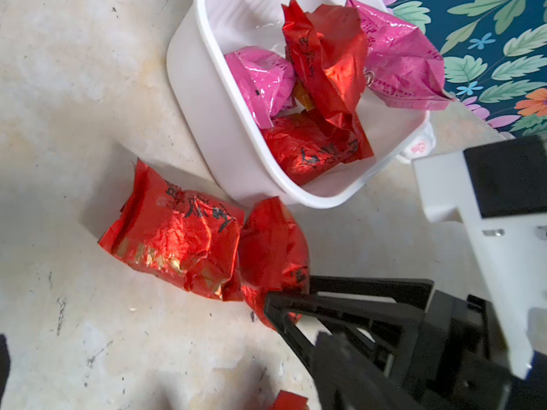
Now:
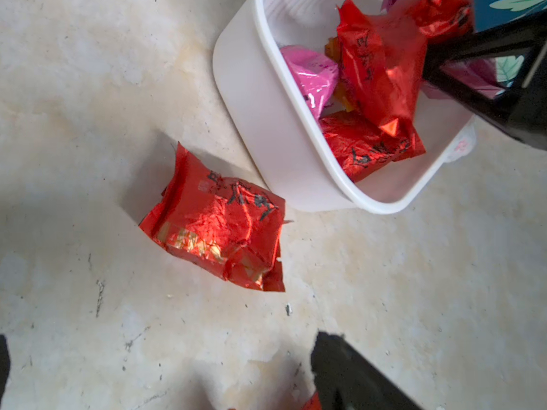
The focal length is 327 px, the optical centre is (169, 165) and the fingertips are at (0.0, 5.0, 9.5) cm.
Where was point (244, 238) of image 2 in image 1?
[204, 250]
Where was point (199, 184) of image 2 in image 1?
[158, 199]
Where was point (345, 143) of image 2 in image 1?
[295, 143]
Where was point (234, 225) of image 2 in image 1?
[192, 237]
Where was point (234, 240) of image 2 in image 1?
[193, 253]
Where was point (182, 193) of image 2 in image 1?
[141, 209]
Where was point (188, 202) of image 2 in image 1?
[146, 217]
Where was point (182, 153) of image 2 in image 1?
[142, 168]
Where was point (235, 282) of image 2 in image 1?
[198, 293]
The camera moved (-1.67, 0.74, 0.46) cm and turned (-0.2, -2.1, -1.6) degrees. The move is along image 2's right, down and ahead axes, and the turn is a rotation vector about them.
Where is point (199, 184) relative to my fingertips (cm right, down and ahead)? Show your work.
In image 1: (158, 199)
Lens distortion: small
With the camera's turn undone = (158, 199) rotated by (0.2, 2.1, 1.6) degrees = (169, 198)
Parallax in x = 169 - 199 = -30 px
Pixels from centre = 169 - 169 = 0 px
Depth = (focal length · move right - pixels from centre · move ahead) / parallax = (327 · (-1.67) - 0 · 0.46) / (-30) = (-546.09 - 0) / (-30) = -546.09 / (-30) = 18.2 cm
Right of the camera = (x - centre x) · depth / focal length = (199 - 169) · 18.2 / 327 = 1.7 cm
Down from the camera = (y - centre y) · depth / focal length = (184 - 165) · 18.2 / 327 = 1.1 cm
From the fingertips = (right, down, depth) - fingertips = (1.7, 1.1, 18.2) - (0.0, 5.0, 9.5) = (1.7, -3.9, 8.7) cm
Between the fingers? no
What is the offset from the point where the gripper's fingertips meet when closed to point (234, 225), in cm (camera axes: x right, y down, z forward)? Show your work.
In image 1: (192, 237)
Lens distortion: small
With the camera's turn undone = (192, 237) rotated by (0.2, 2.1, 1.6) degrees = (202, 237)
Parallax in x = 202 - 234 = -32 px
Pixels from centre = 202 - 169 = 33 px
Depth = (focal length · move right - pixels from centre · move ahead) / parallax = (327 · (-1.67) - 33 · 0.46) / (-32) = (-546.09 - 15.18) / (-32) = -561.27 / (-32) = 17.5 cm
Right of the camera ≈ 3.5 cm
Down from the camera ≈ 3.0 cm
From the fingertips = (right, down, depth) - fingertips = (3.5, 3.0, 17.5) - (0.0, 5.0, 9.5) = (3.5, -2.0, 8.0) cm
Between the fingers? no
